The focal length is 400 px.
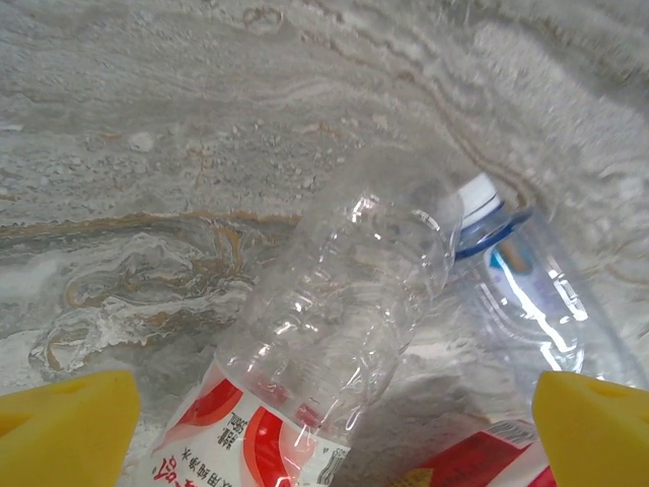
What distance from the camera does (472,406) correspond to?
8.56 inches

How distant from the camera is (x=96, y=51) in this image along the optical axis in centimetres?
19.0

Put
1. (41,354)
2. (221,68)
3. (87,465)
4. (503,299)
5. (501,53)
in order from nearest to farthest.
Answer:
(87,465), (41,354), (221,68), (503,299), (501,53)

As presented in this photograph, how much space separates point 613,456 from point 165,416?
0.169 m

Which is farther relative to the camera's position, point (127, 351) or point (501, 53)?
point (501, 53)

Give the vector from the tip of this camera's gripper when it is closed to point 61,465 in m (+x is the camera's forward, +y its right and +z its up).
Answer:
(-0.023, -0.049, -0.004)

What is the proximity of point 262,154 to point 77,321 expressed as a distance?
0.115 meters

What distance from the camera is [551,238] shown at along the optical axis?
0.808 feet

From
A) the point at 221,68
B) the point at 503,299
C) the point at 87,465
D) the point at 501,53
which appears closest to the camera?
the point at 87,465

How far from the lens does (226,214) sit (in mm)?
196

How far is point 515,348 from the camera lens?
9.01 inches

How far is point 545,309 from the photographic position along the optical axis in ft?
0.781

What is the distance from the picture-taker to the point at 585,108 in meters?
0.268

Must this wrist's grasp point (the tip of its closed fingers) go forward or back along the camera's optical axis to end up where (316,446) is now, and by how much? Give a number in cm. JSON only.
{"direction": "forward", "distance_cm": 4.0}

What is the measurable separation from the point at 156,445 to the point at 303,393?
5.4 cm

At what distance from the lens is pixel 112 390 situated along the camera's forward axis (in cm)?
8.4

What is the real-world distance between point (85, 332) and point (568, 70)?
1.072ft

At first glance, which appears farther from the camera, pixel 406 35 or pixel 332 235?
pixel 406 35

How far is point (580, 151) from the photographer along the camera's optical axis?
10.31 inches

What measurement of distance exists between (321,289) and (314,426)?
0.256ft

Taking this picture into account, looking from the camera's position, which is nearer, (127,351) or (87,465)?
(87,465)

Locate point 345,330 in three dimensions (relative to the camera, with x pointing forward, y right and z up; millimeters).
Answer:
(204, 8, -44)

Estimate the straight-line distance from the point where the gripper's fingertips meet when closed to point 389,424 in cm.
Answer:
12.9

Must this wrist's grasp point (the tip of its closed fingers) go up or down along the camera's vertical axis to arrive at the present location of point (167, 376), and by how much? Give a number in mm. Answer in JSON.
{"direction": "down", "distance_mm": 25}

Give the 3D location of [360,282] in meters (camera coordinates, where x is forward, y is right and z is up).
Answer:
(0.210, 0.016, -0.020)

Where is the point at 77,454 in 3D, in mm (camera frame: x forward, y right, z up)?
(74, -47, -39)

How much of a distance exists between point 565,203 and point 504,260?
6.3cm
